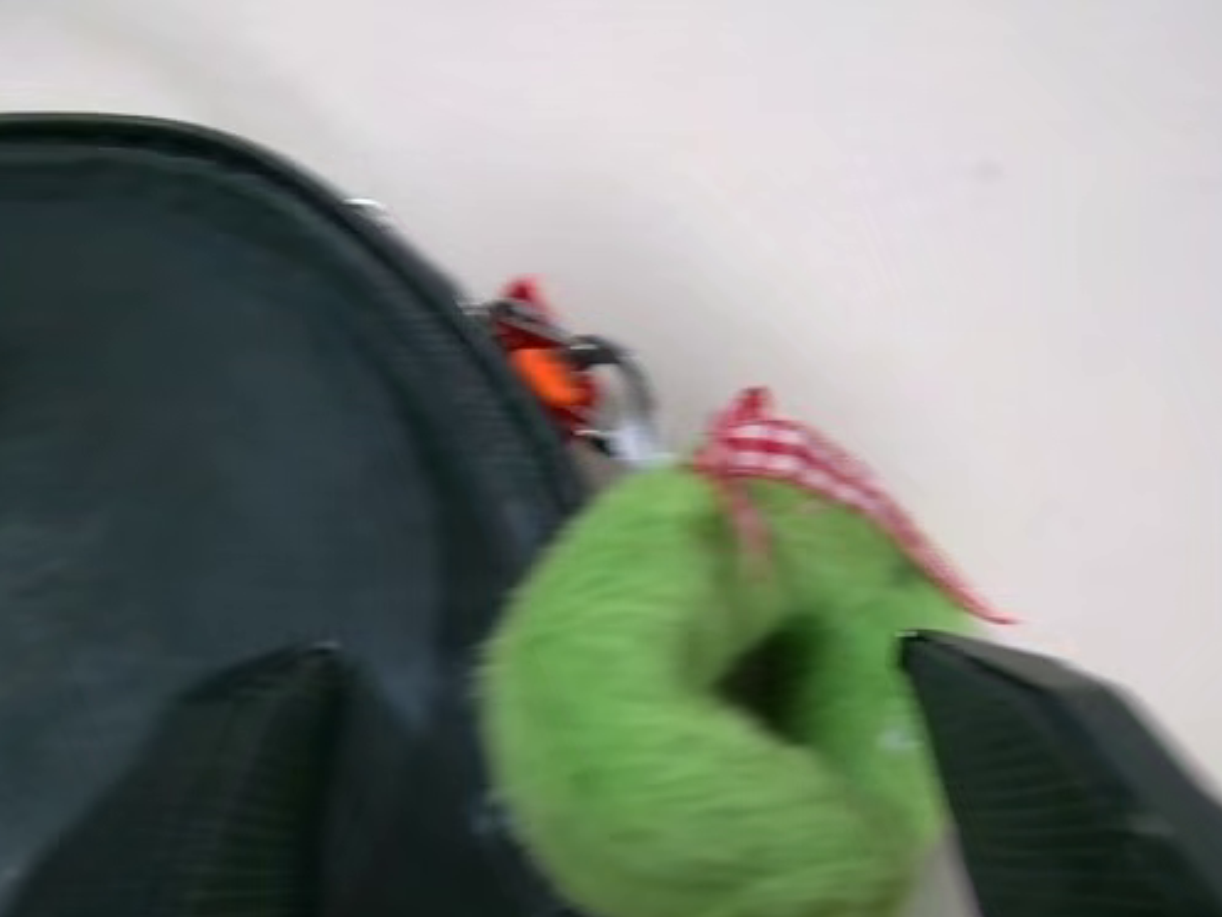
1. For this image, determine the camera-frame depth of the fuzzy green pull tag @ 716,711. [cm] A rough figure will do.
9cm
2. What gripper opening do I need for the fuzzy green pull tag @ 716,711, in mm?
48mm
